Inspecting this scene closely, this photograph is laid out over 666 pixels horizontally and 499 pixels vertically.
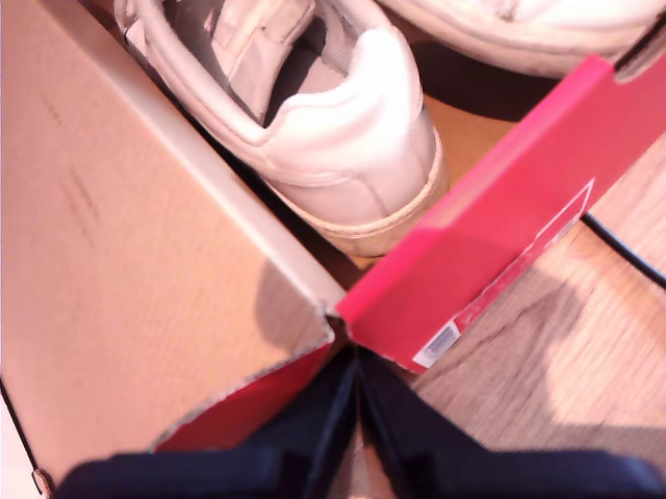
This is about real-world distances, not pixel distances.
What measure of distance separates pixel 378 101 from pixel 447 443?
0.096 metres

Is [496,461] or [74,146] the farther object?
[74,146]

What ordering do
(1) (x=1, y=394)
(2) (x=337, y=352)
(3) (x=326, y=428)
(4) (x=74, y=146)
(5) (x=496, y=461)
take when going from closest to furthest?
1. (5) (x=496, y=461)
2. (3) (x=326, y=428)
3. (2) (x=337, y=352)
4. (4) (x=74, y=146)
5. (1) (x=1, y=394)

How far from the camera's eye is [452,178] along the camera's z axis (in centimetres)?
23.3

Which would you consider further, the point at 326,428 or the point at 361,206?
the point at 361,206

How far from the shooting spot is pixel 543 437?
7.31 inches

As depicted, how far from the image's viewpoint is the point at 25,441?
0.234 metres

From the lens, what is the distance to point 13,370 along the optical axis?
0.231m

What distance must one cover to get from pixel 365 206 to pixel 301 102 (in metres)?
0.042

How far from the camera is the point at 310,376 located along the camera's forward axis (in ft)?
0.353

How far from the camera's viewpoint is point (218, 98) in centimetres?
14.7

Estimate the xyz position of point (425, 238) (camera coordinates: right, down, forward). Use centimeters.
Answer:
(1.8, -0.5, 10.4)

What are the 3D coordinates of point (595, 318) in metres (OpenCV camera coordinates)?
(0.103, 0.025, 0.194)

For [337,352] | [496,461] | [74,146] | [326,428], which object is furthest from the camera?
[74,146]

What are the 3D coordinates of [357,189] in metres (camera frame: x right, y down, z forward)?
(0.004, -0.023, 0.156)

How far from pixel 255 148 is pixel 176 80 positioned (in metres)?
0.035

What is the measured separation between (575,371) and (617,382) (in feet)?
0.049

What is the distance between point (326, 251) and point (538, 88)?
0.133 metres

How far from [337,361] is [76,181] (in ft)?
0.369

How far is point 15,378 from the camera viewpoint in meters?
0.231

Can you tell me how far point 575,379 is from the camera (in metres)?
0.189

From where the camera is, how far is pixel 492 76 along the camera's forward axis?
0.245m

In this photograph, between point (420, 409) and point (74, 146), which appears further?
point (74, 146)
